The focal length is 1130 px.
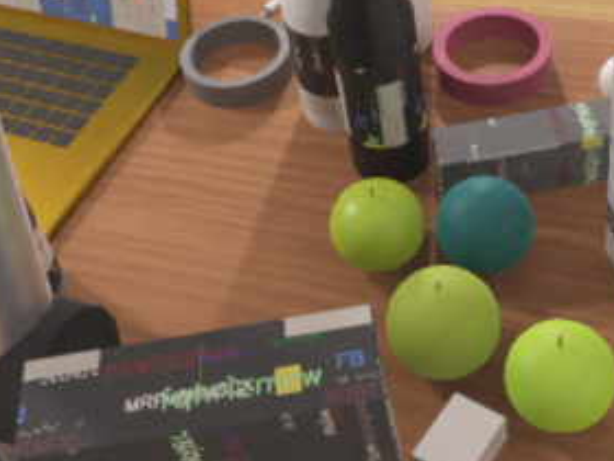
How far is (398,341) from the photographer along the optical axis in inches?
27.25

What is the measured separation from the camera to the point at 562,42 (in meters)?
0.911

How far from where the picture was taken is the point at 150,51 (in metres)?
0.968

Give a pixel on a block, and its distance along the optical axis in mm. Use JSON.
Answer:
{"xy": [459, 446], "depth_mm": 662}

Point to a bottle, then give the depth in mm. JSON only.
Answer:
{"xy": [373, 45], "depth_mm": 736}

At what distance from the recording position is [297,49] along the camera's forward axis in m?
0.836

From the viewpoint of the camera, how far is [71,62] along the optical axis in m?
0.975

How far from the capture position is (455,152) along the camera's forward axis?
78.5 centimetres

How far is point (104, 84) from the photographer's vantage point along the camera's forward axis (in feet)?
3.107

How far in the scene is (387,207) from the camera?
2.448ft
